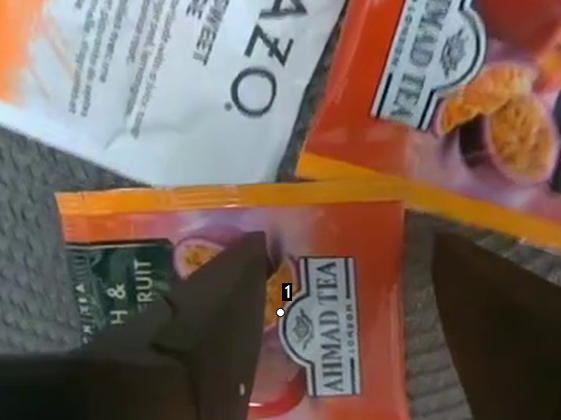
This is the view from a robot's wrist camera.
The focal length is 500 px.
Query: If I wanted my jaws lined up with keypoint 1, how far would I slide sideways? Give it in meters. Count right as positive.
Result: -0.017
